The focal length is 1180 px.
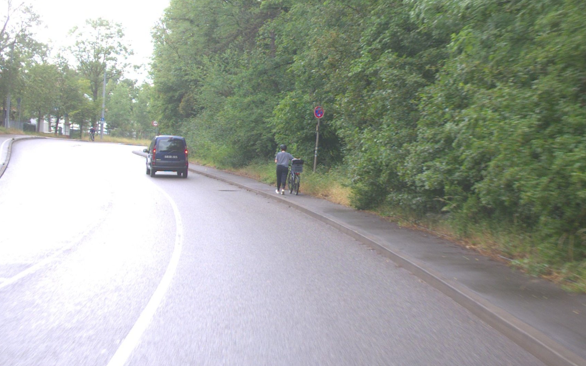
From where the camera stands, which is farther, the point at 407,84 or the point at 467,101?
the point at 407,84

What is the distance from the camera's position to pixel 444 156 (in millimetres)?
21071

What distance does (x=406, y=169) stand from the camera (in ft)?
75.8

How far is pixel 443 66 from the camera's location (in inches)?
833

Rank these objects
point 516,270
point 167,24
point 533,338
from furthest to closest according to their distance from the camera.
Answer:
point 167,24 > point 516,270 > point 533,338

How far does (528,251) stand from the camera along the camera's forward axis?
16276 millimetres

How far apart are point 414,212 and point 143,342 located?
612 inches

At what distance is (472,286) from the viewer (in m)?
12.7

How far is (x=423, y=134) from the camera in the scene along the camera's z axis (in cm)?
2239

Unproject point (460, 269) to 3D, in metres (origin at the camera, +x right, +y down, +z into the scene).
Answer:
(2.04, 1.05, 14.39)

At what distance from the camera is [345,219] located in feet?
79.8

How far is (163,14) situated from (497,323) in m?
61.7

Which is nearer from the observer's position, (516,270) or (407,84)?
(516,270)

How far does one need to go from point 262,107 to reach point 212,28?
61.5ft

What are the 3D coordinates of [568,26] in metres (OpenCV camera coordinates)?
(3.55, -2.00, 15.15)

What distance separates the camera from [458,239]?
1931 centimetres

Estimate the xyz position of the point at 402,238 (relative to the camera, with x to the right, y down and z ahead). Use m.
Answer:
(1.82, 0.92, 19.66)

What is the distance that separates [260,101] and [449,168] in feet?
104

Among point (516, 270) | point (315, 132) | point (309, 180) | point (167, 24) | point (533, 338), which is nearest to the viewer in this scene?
point (533, 338)

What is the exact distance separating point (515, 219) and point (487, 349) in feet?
31.5

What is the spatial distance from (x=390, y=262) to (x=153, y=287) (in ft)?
14.4

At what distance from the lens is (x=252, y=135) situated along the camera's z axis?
53.0 m

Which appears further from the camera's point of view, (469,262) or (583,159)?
(469,262)
